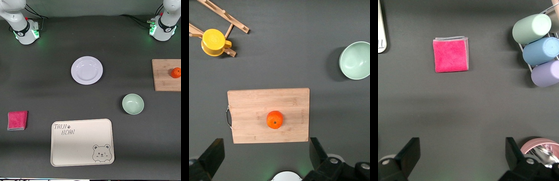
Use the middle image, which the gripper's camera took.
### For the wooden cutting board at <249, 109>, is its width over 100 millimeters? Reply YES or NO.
YES

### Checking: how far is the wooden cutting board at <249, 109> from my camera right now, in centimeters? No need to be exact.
about 61 centimeters

